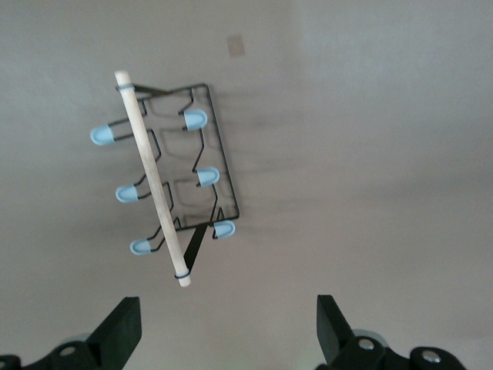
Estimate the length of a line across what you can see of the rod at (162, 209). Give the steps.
Real span: about 24.7 cm
Edges: (120, 71), (186, 286)
Span in pixels = sqrt((186 - 120)^2 + (286 - 71)^2) = 225 px
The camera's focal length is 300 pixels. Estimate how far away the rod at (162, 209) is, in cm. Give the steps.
Distance = focal length * real span / span in pixels = 300 * 24.7 / 225 = 32.9 cm
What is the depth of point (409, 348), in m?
0.601
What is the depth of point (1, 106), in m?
0.471
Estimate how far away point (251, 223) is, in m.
0.525
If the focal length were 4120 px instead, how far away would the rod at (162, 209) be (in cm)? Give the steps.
Distance = focal length * real span / span in pixels = 4120 * 24.7 / 225 = 452.3 cm
